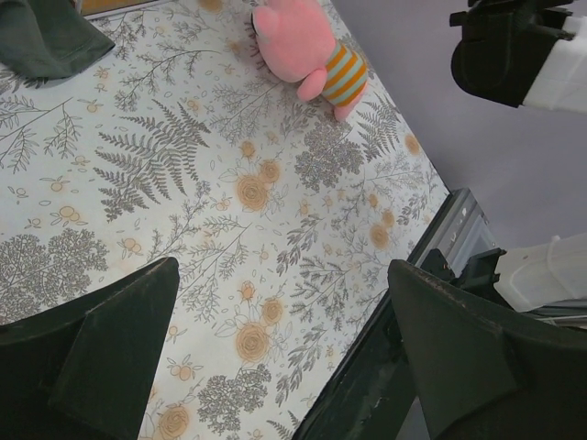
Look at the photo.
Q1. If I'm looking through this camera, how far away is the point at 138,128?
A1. ~37.2 cm

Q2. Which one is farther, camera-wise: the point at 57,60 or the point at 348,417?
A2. The point at 348,417

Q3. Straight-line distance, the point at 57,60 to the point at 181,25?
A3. ~15.9 cm

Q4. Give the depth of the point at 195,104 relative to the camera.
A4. ~41.8 cm

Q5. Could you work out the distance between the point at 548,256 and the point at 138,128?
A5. ~46.2 cm

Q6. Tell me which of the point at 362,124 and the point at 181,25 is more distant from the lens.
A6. The point at 362,124

